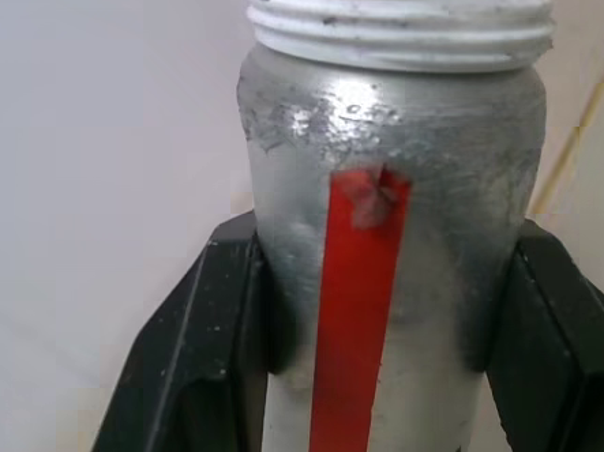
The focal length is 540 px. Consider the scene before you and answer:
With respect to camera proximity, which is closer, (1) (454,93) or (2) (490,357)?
(1) (454,93)

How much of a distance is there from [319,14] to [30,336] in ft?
1.75

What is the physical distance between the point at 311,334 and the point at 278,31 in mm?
40

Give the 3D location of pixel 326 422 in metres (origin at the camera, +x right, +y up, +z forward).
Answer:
(0.004, -0.029, 0.081)

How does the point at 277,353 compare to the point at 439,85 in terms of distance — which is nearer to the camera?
the point at 439,85

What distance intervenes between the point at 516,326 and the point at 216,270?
42 millimetres

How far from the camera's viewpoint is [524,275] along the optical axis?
0.07m

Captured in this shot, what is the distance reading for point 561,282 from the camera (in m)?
0.07

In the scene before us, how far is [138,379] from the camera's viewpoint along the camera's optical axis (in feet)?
0.20

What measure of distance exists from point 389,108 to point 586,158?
238mm

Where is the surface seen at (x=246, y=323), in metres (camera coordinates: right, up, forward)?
(-0.007, -0.012, 0.067)

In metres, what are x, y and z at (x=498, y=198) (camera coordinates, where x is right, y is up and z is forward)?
(0.024, 0.003, 0.065)

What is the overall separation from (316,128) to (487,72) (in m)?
0.02

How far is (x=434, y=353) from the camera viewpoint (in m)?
0.07

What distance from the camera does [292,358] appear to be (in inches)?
3.13

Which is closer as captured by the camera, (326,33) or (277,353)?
(326,33)

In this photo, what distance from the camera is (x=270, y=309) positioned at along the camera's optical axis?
0.262ft

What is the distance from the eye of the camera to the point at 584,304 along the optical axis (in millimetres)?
67

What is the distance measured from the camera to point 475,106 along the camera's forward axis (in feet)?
0.20

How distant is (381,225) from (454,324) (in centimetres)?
2.0

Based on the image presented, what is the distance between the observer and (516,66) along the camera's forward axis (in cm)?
6.1
